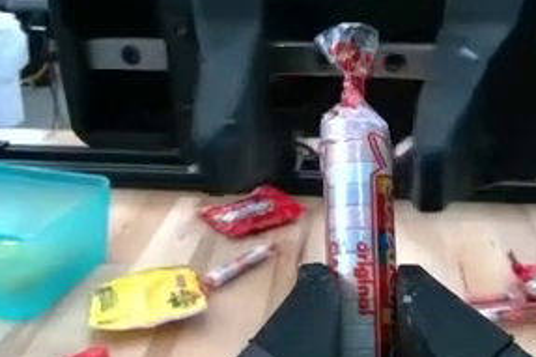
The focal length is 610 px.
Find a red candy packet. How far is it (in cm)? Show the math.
Position in the image: (268, 208)
Edge pixels: (212, 226), (293, 198)
Apparent size = √((293 − 212)² + (226 − 198)²) = 86 px
Physical size ≈ 8.7 cm
Depth = focal length × physical size / apparent size = 610 × 8.7 / 86 = 61.7 cm
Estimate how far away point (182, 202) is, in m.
0.61
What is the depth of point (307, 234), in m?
0.55
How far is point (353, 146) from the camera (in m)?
0.10
